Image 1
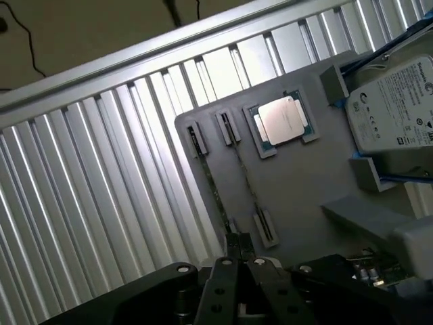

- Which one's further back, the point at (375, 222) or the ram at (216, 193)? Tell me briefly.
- The ram at (216, 193), by depth.
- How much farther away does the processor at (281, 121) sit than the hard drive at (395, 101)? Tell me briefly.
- The processor at (281, 121) is 7.0 centimeters farther back.
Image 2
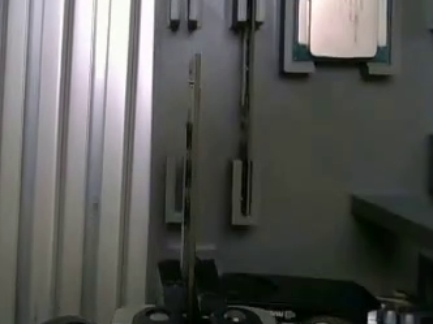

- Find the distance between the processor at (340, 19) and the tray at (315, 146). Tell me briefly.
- They're about 7.2 centimeters apart.
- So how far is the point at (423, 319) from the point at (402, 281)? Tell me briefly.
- Approximately 6.8 centimeters.
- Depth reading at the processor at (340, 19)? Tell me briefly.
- 29.0 centimeters.
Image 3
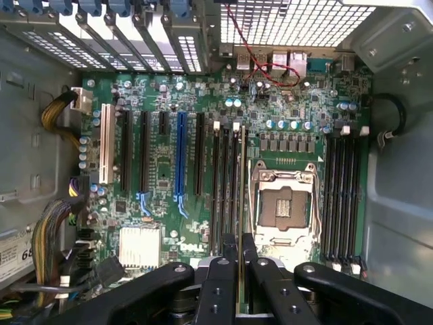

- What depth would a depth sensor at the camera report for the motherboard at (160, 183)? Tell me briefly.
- The motherboard at (160, 183) sits about 29.8 centimeters away.
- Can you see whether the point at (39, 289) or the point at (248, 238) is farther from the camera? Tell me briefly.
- That would be the point at (39, 289).
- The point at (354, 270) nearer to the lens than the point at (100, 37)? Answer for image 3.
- nope
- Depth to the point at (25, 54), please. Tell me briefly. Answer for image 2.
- Maybe 29.3 centimeters.
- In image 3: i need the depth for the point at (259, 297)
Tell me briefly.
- Roughly 9.5 centimeters.
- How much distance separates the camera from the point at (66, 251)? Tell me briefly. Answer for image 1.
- The point at (66, 251) sits about 29.9 centimeters away.
